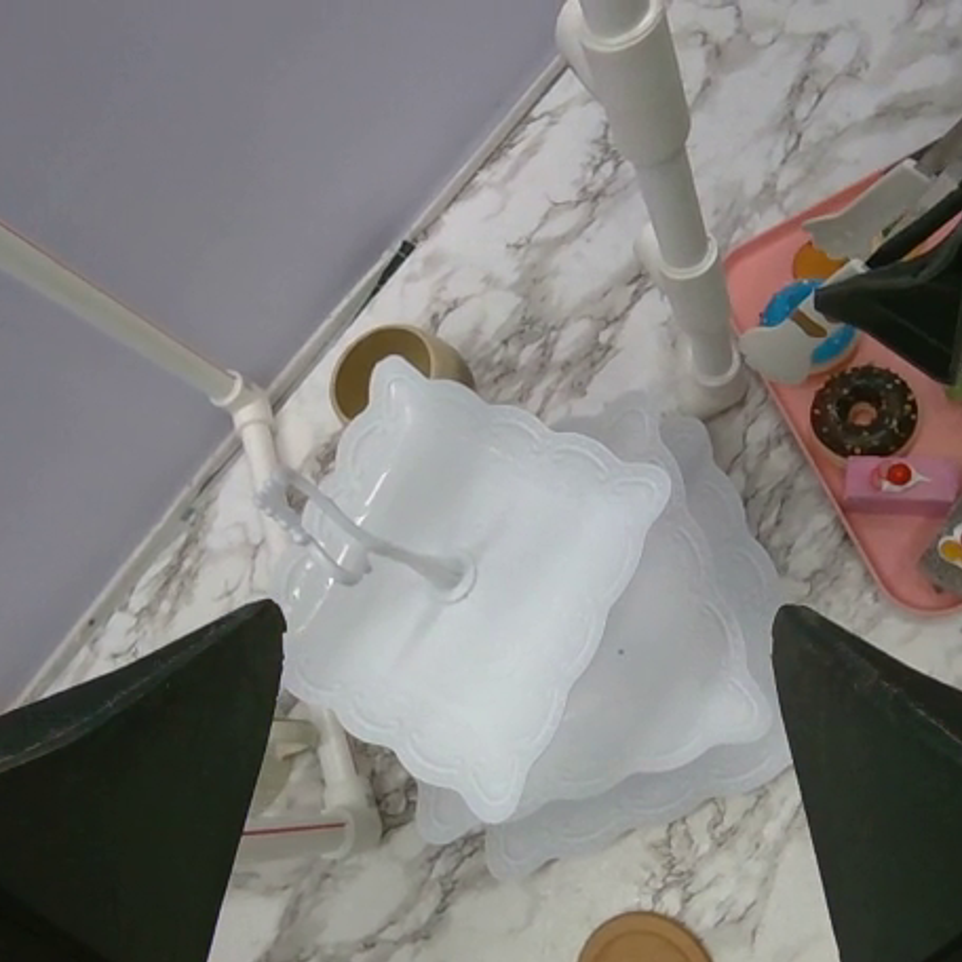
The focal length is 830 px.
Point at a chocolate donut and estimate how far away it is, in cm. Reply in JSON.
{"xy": [863, 412], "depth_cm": 54.7}
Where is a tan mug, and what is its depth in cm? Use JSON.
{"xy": [427, 349], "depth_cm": 59.7}
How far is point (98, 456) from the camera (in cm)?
66.8
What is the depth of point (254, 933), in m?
0.60
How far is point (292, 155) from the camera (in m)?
0.64
